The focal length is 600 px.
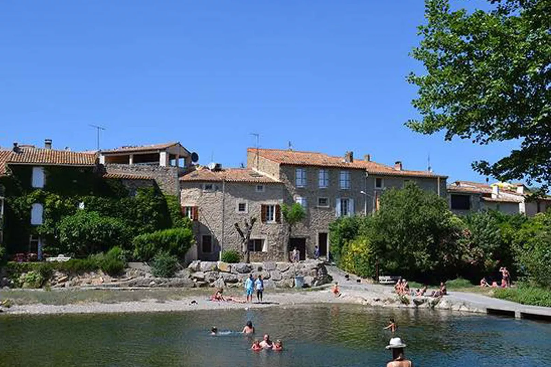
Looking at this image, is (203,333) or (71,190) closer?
(203,333)

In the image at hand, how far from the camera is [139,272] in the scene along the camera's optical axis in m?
47.1

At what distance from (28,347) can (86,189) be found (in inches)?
1128

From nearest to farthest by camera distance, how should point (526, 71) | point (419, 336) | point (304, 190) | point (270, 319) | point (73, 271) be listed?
point (526, 71)
point (419, 336)
point (270, 319)
point (73, 271)
point (304, 190)

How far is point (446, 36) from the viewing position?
711 inches

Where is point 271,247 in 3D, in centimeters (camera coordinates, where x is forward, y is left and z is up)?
(5672, 34, -599)

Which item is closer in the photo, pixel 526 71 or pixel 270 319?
pixel 526 71

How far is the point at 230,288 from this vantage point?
46.7 metres

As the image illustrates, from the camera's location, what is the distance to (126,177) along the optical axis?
52844 mm

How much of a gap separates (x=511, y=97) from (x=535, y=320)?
1967 centimetres

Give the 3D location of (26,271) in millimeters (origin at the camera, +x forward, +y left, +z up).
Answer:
(44094, 18226, -6444)

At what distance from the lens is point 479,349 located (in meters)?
24.6

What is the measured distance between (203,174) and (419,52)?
131ft

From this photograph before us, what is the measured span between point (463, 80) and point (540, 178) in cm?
379

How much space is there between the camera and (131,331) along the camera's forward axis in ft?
92.5

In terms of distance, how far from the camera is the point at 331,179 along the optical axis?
60250 mm

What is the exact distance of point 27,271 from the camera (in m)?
44.1

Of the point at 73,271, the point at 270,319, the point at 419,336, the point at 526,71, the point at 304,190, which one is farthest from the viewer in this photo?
the point at 304,190

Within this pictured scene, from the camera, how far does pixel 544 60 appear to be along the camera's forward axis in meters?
15.5

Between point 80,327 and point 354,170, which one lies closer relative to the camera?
point 80,327

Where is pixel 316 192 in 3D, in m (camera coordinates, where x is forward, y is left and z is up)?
(59.59, -4.06, -0.87)

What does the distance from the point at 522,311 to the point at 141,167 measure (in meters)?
34.7

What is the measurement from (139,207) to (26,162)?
982cm
